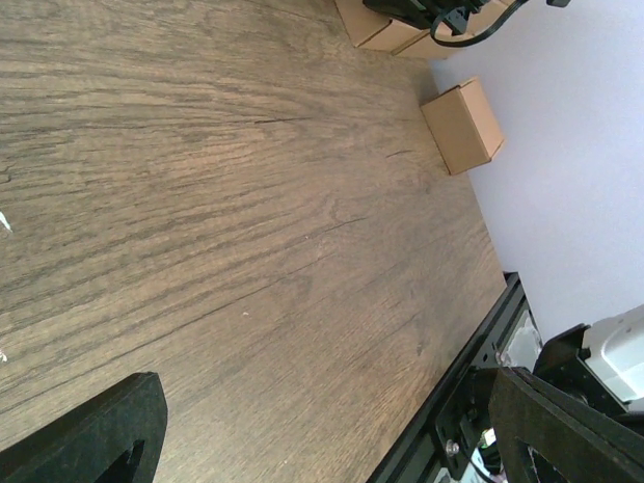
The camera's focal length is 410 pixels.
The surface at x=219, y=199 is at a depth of 0.28 m.
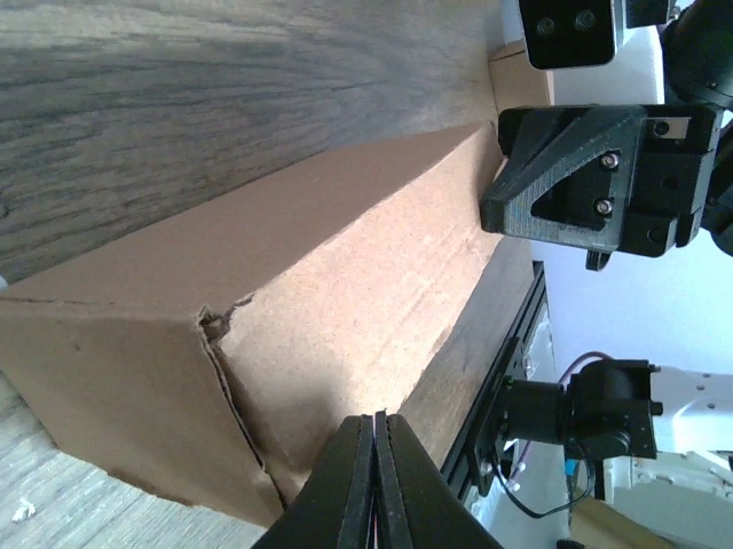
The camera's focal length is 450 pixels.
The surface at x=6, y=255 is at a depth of 0.12 m.
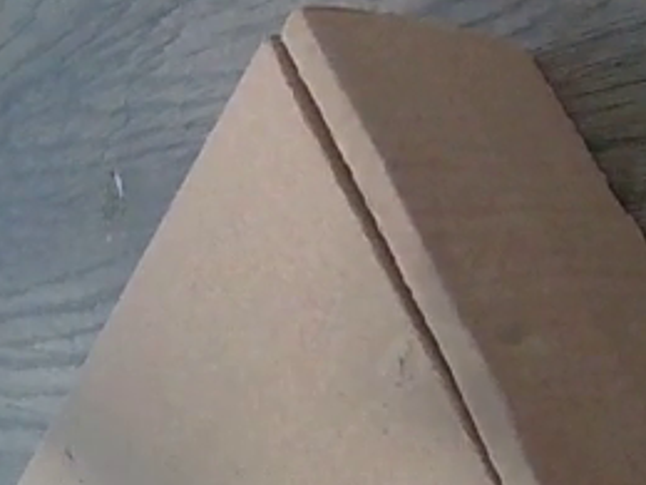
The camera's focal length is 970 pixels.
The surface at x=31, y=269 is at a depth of 0.37 m.
